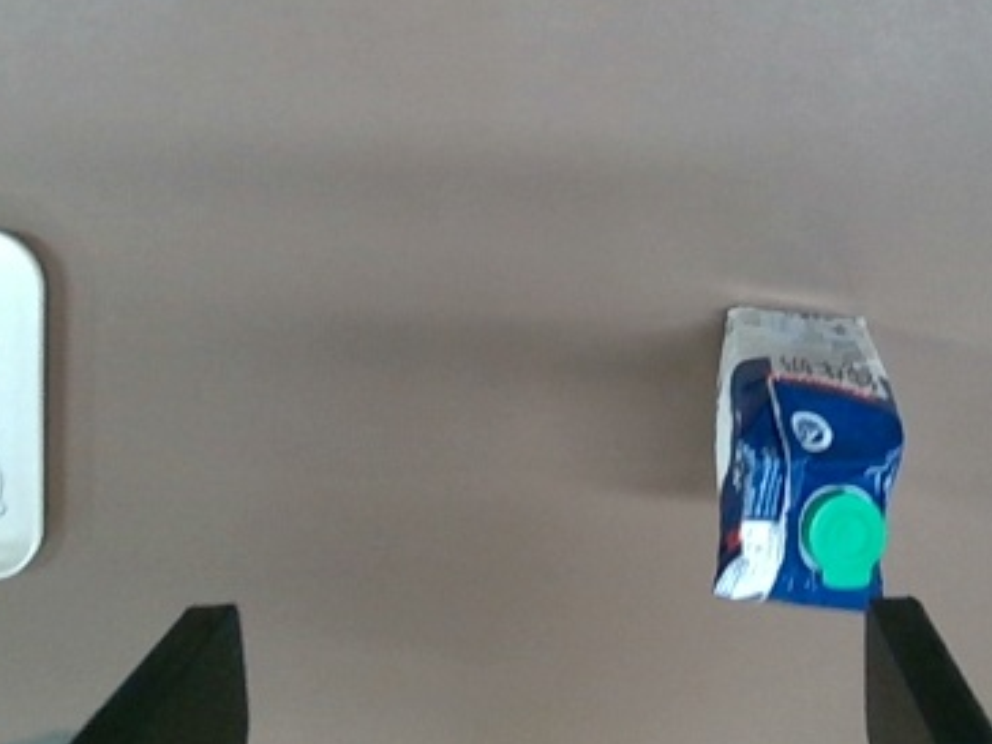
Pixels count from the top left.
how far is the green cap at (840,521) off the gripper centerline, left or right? Around 9.4 cm to the right.
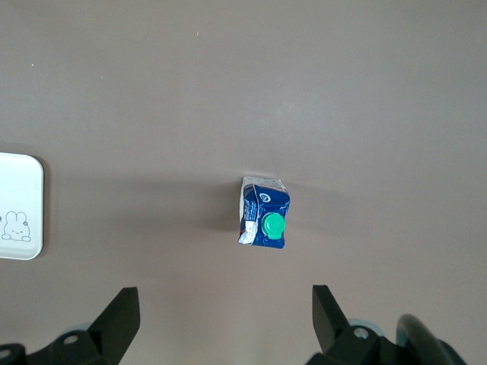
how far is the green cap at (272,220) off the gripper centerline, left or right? Around 5.0 cm to the right.
